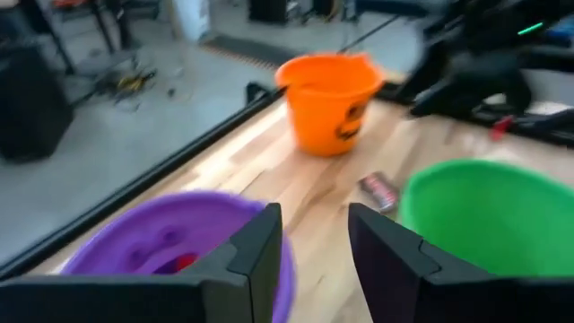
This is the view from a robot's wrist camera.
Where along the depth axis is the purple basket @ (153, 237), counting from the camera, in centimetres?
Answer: 26.6 cm
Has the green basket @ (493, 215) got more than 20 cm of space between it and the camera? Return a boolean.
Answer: True
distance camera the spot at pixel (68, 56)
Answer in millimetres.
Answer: 2692 mm
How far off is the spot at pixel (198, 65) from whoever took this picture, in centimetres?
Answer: 311.2 cm
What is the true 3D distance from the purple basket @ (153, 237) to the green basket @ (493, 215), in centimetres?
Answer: 34.0 cm
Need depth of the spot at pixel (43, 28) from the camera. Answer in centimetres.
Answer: 243.0 cm
